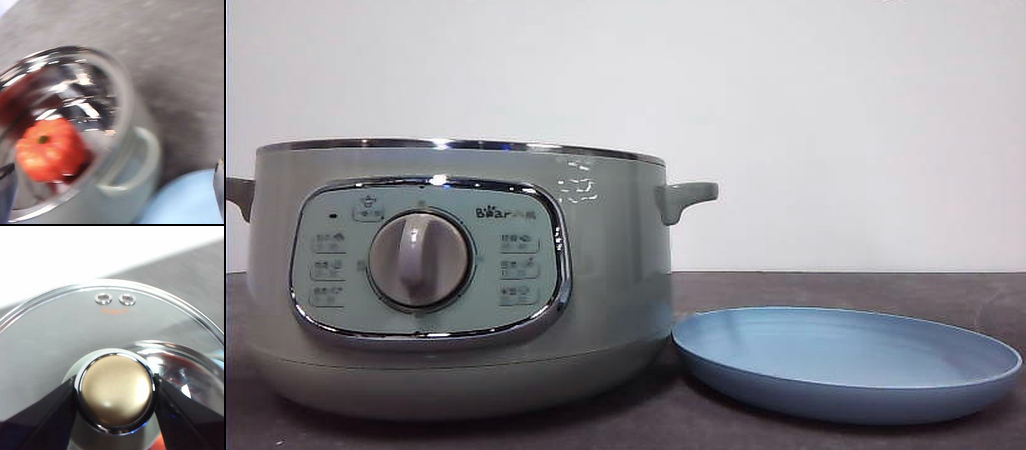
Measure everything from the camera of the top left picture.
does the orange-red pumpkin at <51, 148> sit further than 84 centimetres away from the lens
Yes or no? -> No
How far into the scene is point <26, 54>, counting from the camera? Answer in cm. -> ~69.9 centimetres
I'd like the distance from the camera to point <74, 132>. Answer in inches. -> ~14.9 inches
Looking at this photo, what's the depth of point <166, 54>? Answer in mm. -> ~532 millimetres
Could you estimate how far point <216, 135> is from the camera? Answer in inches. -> ~16.0 inches
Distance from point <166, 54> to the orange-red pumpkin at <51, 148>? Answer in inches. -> ~10.9 inches
